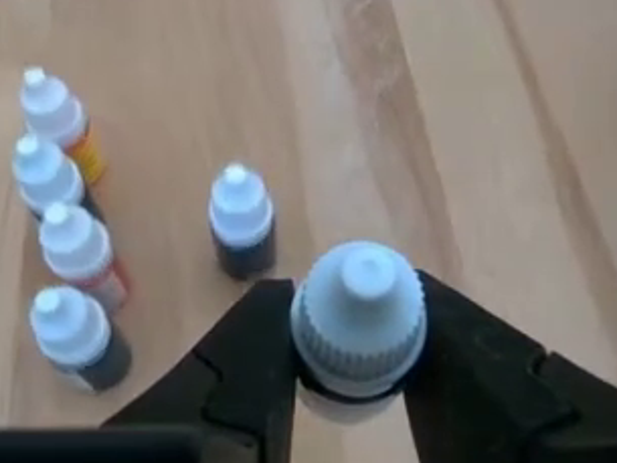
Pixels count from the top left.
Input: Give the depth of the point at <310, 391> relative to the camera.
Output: 9.1 cm
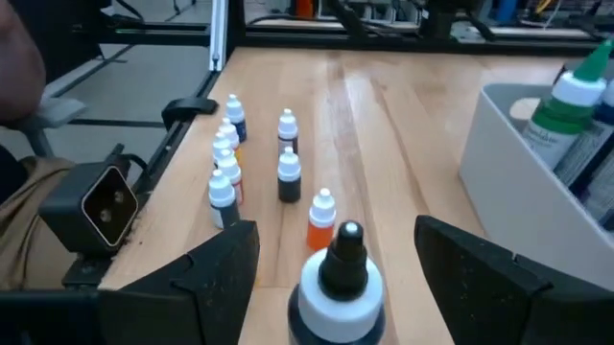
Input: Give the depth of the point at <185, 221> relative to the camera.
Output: 23.9 cm
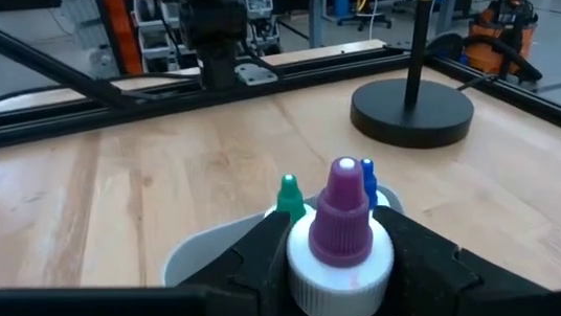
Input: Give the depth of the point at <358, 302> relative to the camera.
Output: 7.8 cm
